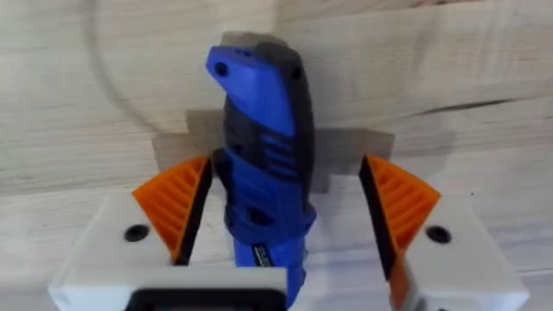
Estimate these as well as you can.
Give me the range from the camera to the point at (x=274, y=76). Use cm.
13.7 centimeters.
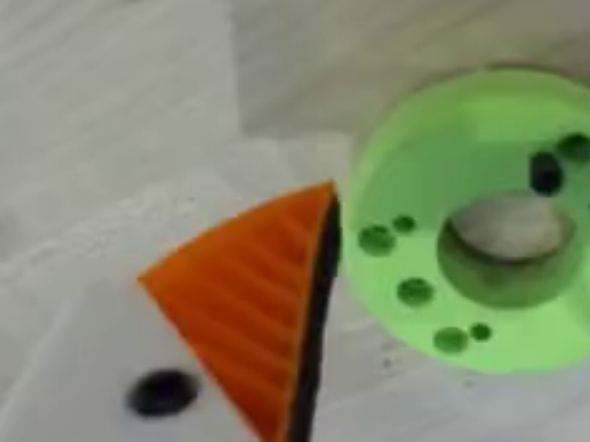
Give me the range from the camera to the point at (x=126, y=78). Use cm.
24.3 centimeters.
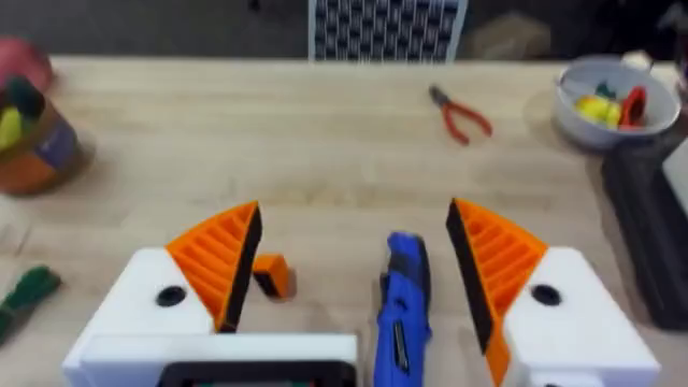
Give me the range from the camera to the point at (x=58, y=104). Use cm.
66.0 centimeters.
